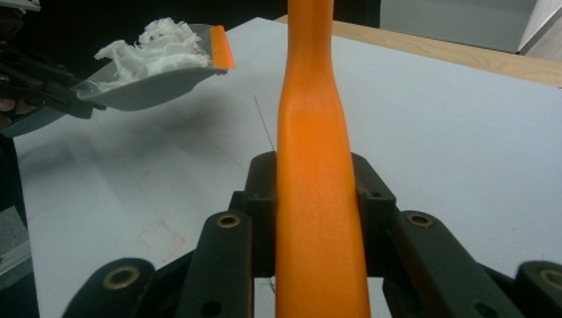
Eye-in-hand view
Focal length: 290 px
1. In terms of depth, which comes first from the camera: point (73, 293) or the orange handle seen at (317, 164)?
The orange handle seen at (317, 164), it seems.
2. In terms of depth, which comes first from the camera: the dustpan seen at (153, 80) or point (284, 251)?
Point (284, 251), it seems.
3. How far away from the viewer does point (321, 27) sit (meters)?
That's 0.100m.
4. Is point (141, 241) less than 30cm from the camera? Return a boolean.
true
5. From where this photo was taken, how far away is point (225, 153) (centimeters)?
32.2cm, roughly.
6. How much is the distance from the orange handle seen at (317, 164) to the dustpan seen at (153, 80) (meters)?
Roughly 0.204m.
